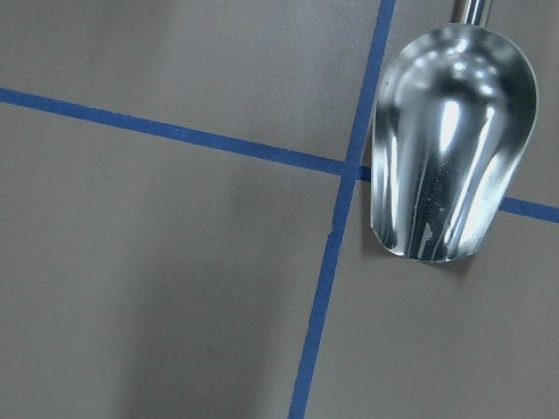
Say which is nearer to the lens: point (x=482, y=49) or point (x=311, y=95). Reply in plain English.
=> It's point (x=482, y=49).
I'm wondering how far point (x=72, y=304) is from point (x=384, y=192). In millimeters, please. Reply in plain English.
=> My estimate is 218 mm.
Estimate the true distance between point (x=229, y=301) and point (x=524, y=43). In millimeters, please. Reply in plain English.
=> About 264 mm, straight-line.
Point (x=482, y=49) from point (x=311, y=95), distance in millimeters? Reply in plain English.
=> That's roughly 111 mm.
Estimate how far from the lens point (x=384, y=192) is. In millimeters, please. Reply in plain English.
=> Its depth is about 332 mm.
